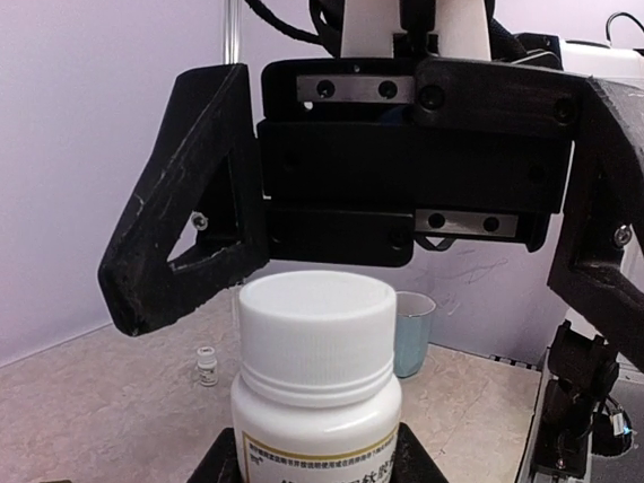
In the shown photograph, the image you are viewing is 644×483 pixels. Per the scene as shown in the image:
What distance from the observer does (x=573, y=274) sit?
101 millimetres

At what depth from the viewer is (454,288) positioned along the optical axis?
70.6 cm

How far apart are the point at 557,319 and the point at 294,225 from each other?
2.128 ft

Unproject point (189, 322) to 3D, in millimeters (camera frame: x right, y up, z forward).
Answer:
(-249, -152, 711)

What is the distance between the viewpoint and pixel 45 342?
0.58 m

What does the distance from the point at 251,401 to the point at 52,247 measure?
69.0 centimetres

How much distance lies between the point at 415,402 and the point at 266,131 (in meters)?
0.48

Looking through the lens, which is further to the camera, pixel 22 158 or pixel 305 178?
pixel 22 158

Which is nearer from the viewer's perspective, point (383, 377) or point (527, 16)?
point (383, 377)

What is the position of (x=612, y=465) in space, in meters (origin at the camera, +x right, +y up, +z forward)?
(0.353, -0.267, 0.337)

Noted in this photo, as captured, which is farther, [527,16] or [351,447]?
[527,16]

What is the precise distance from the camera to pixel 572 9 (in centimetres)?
47.4

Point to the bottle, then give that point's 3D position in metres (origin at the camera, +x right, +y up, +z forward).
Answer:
(316, 393), at (-0.001, -0.024, 0.060)

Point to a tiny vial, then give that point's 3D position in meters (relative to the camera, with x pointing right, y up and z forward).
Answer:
(209,365), at (-0.156, -0.172, 0.523)

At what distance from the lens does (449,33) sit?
11.7 cm

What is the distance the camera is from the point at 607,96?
0.08 m

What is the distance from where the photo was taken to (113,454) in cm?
37.4

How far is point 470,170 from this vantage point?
11.9 cm

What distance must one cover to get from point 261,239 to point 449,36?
0.09 metres
